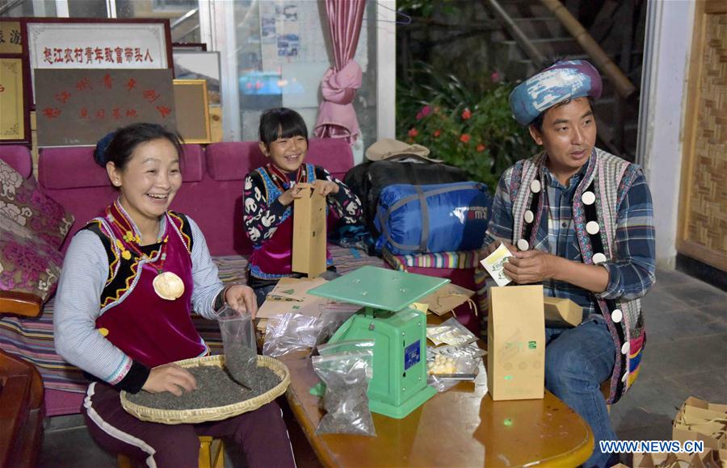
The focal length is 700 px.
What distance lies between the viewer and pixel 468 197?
323 cm

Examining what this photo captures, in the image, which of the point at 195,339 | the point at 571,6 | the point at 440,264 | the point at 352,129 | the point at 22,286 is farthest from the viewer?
the point at 571,6

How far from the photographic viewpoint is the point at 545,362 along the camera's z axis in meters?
1.92

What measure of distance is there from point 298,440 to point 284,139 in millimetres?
1229

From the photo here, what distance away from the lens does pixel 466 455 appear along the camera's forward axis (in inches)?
55.7

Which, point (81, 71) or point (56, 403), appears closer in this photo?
point (56, 403)

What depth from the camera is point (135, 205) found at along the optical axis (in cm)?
189

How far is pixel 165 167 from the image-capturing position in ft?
6.23

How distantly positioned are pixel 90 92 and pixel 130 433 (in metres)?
2.38

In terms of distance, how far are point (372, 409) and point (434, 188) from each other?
179cm

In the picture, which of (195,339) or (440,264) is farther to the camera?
(440,264)

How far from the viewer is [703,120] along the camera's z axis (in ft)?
13.9

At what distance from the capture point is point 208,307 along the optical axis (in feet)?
6.76

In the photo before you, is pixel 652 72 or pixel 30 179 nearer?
pixel 30 179

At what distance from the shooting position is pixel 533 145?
5.91 m

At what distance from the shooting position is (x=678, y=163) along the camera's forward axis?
4418mm

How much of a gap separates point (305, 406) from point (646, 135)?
3555mm

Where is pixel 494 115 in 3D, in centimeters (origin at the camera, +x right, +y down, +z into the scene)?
(105, -95, 561)

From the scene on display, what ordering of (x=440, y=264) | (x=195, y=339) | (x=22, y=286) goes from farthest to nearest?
(x=440, y=264) → (x=22, y=286) → (x=195, y=339)

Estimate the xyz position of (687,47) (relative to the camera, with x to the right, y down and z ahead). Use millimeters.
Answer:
(1981, -1142, 4273)

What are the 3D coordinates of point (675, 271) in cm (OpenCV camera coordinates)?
(202, 24, 453)

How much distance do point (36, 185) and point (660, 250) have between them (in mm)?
3710

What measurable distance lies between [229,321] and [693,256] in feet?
11.8
